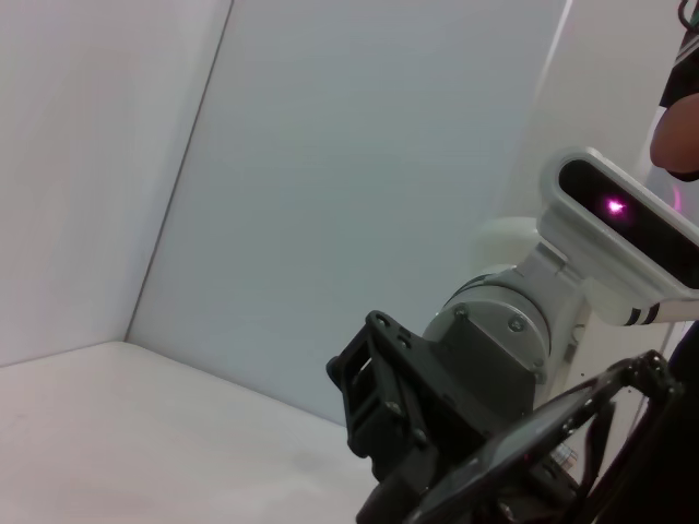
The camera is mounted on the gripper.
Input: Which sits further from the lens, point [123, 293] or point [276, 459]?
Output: Point [123, 293].
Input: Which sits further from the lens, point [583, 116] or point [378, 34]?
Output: Point [583, 116].
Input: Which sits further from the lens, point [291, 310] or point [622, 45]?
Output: Point [622, 45].
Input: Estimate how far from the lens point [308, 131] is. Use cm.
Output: Approximately 81.6 cm.
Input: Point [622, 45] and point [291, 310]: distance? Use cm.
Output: Approximately 137.8 cm.
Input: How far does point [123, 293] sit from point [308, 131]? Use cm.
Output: Approximately 30.3 cm.
